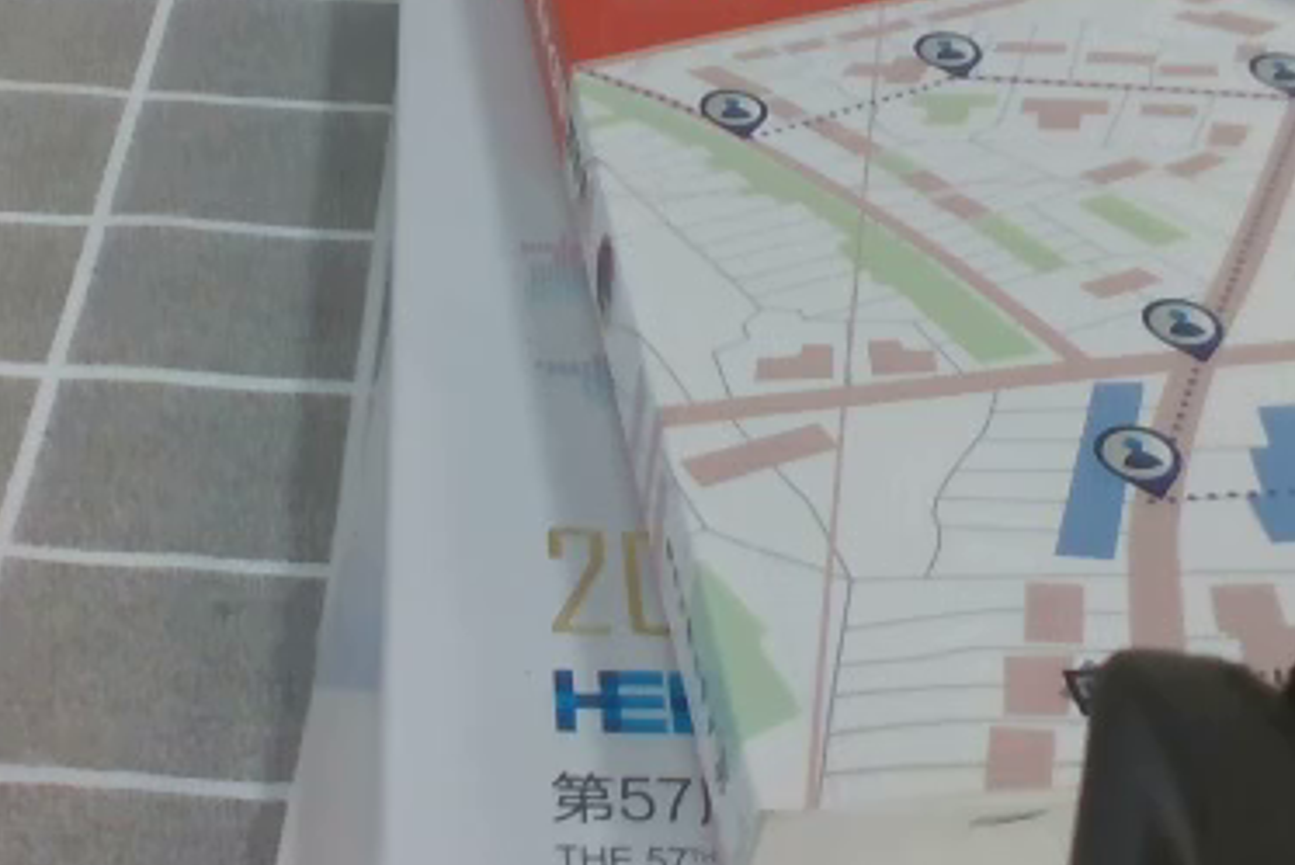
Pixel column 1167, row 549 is thirty-five millimetres above the table.
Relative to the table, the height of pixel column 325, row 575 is zero millimetres.
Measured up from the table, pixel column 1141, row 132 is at thirty-six millimetres.
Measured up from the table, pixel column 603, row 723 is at nineteen millimetres.
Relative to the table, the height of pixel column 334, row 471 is zero millimetres.
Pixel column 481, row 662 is eighteen millimetres above the table.
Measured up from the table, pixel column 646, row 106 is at thirty-five millimetres.
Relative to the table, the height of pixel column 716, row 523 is thirty-five millimetres.
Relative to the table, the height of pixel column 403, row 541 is nineteen millimetres.
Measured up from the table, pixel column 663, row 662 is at nineteen millimetres.
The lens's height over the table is two hundred sixteen millimetres.
